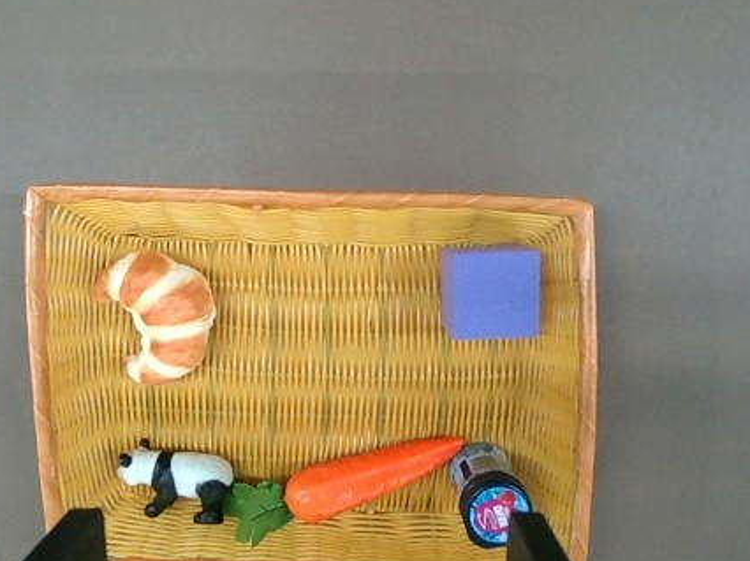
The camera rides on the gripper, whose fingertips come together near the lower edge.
What is the lateral distance, with direction, from the gripper tips to the croissant? No need to be exact.

12 centimetres left.

Which way is the purple cube from the fingertips, left or right, and how far? No need to be exact.

11 centimetres right.

By how much should the gripper move forward to bring its tips level with the basket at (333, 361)? No need to be exact.

37 centimetres.

How much further along its pointing direction must the tool tip go to reach the level of the croissant? No need to be exact.

33 centimetres.

What's the distance from my viewpoint to the purple cube? No need to be exact.

47 centimetres.

I want to point straight at the croissant. In my camera view, up or down?

Up.

